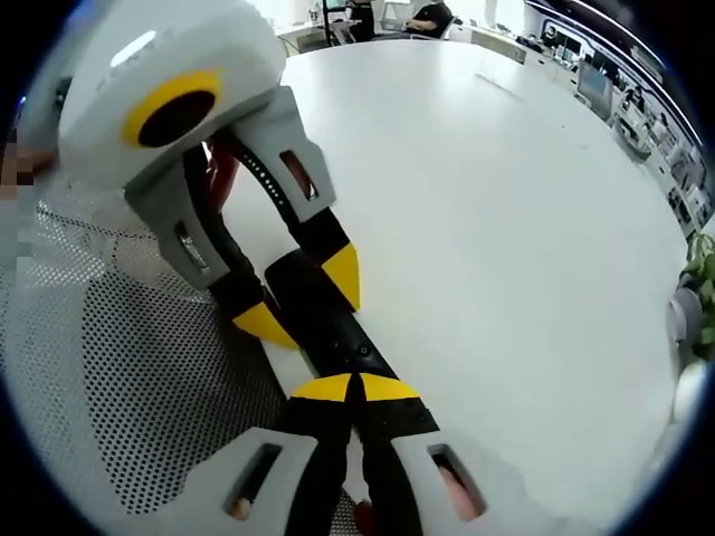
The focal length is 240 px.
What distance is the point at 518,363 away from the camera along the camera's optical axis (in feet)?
0.426

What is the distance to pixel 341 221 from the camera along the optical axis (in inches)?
7.67

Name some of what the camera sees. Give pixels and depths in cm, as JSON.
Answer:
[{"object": "remote", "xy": [323, 318], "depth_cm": 15.5}]

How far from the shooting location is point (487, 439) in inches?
4.32

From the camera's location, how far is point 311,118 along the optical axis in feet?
0.926

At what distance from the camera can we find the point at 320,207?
0.399ft

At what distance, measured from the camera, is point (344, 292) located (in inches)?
5.97

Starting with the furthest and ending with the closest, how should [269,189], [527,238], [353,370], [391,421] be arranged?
[527,238], [353,370], [269,189], [391,421]

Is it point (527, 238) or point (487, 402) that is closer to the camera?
point (487, 402)

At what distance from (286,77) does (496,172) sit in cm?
51.5

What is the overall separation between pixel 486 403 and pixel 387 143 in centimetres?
26.6

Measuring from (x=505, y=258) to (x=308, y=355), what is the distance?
16.9 cm

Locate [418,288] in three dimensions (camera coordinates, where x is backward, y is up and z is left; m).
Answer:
(-0.163, -0.014, -0.045)

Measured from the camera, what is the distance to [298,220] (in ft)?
0.396

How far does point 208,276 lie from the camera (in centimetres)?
11.1

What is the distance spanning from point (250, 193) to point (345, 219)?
11.3cm

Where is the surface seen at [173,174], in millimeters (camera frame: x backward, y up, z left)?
(-71, 40, 77)

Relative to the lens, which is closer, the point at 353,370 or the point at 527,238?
the point at 353,370
